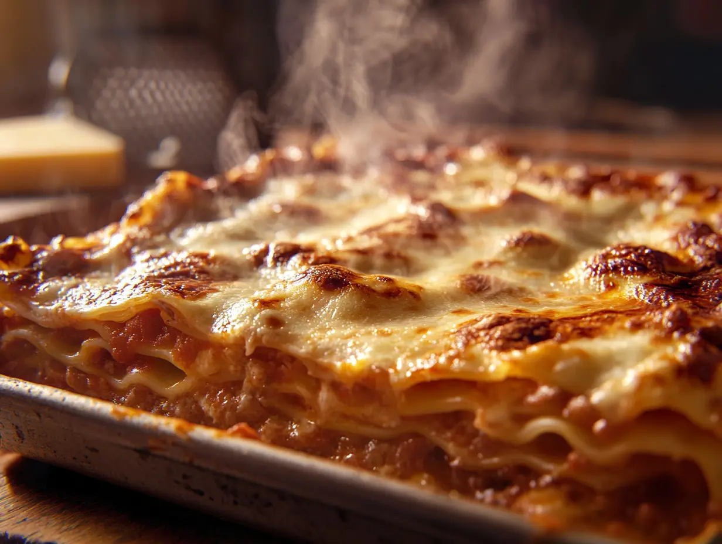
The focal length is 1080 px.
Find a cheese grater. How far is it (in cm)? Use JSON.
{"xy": [154, 97], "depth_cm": 71.0}
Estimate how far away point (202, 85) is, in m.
0.752
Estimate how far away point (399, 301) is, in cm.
37.1
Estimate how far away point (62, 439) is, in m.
0.352
